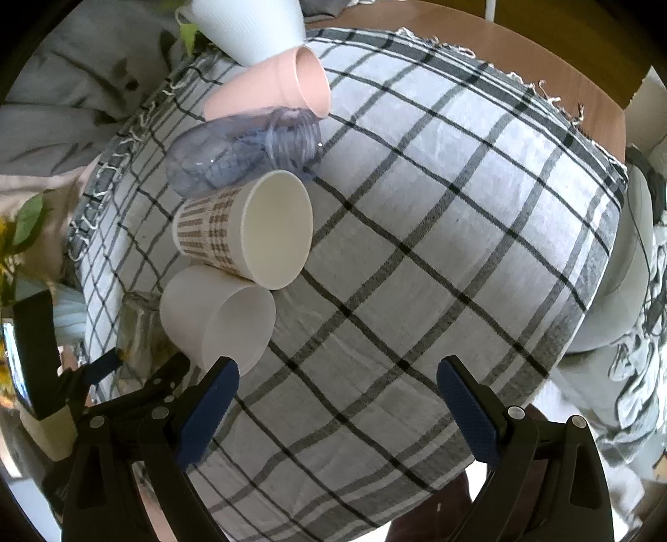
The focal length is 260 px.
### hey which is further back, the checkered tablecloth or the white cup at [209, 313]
checkered tablecloth

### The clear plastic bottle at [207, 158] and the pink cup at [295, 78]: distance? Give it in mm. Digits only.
86

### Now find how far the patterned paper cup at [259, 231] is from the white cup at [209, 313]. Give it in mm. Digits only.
53

